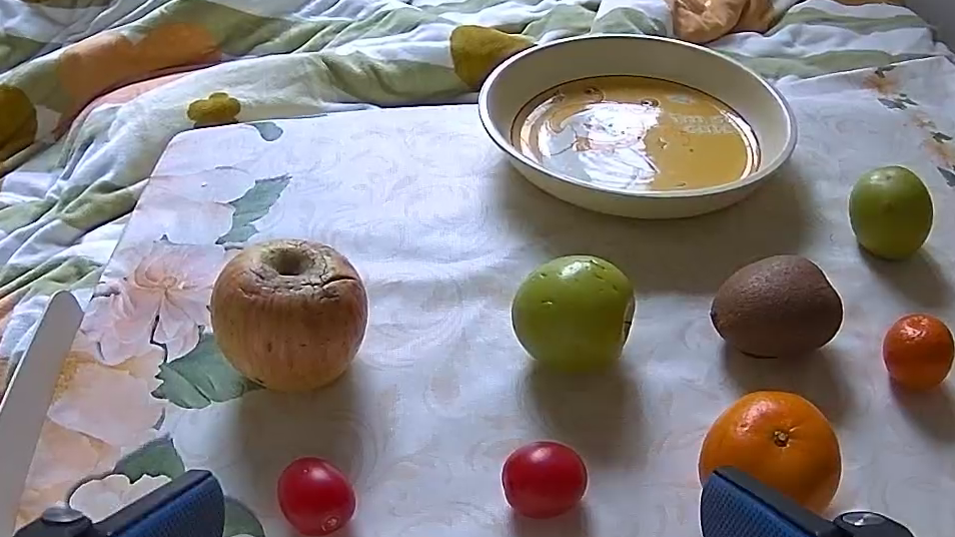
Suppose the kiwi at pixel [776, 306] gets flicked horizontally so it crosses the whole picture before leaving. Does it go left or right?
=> Left.
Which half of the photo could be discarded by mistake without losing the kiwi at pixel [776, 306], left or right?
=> Left.
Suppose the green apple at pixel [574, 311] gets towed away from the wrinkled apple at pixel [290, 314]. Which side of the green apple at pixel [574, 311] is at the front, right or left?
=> Right.
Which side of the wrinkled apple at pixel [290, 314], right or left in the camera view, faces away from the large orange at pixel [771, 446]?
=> Left.
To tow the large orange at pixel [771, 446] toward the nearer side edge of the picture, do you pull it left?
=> No.
